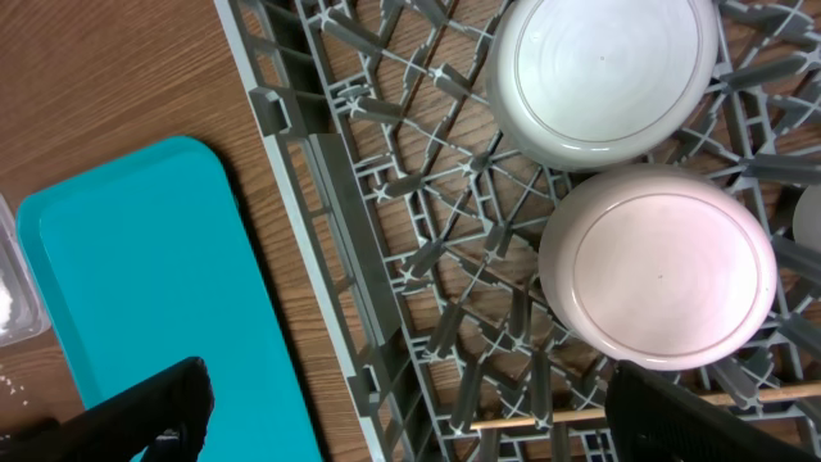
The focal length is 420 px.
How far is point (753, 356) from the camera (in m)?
0.27
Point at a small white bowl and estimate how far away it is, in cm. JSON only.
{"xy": [660, 270], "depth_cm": 20.4}
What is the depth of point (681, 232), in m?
0.20
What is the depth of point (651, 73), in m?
0.19
